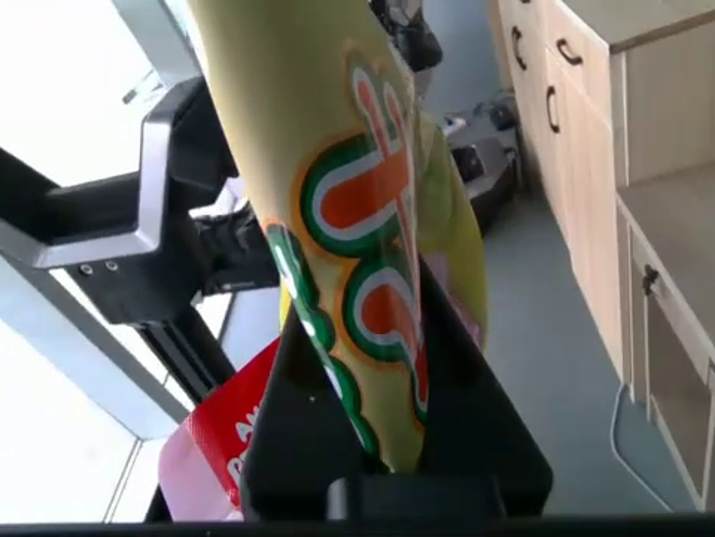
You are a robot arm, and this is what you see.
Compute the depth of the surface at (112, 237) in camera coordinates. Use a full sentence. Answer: In camera coordinates, the surface at (112, 237) has a depth of 9.9 inches.
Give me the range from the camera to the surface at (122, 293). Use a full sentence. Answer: Looking through the camera, the surface at (122, 293) is about 10.7 inches away.
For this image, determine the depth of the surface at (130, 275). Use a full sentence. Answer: The range from the camera to the surface at (130, 275) is 10.4 inches.
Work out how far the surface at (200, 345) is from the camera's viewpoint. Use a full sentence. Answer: The camera sees the surface at (200, 345) at a depth of 12.1 inches.
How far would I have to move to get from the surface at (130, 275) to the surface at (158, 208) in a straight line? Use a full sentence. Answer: Taking depth into account, the surface at (130, 275) and the surface at (158, 208) are 2.2 inches apart.
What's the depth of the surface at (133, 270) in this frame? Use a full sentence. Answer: The surface at (133, 270) has a depth from the camera of 10.3 inches.
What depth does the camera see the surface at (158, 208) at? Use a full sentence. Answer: The depth of the surface at (158, 208) is 9.1 inches.
